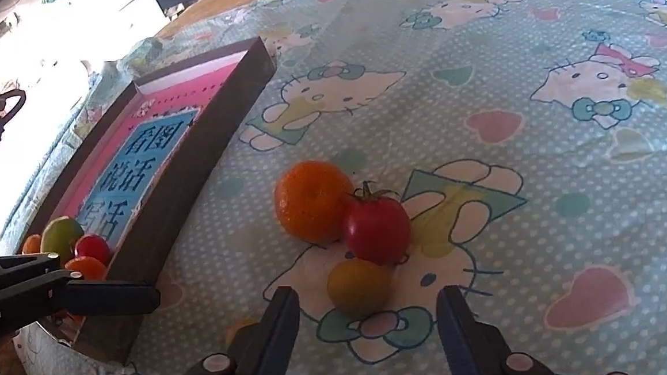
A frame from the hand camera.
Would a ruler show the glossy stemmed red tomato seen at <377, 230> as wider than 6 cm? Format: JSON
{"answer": false}
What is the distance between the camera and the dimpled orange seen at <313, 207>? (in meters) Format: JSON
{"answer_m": 0.162}
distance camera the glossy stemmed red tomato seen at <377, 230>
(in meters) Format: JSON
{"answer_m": 0.150}
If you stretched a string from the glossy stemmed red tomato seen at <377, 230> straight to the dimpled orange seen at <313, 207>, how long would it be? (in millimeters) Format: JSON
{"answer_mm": 33}
